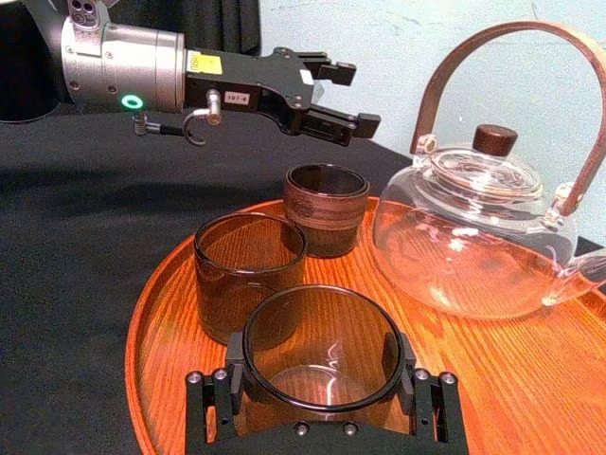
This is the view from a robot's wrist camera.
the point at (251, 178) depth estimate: 46 cm.
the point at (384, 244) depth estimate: 28 cm.
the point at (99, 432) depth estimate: 18 cm.
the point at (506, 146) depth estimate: 25 cm.
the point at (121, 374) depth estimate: 21 cm.
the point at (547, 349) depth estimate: 25 cm.
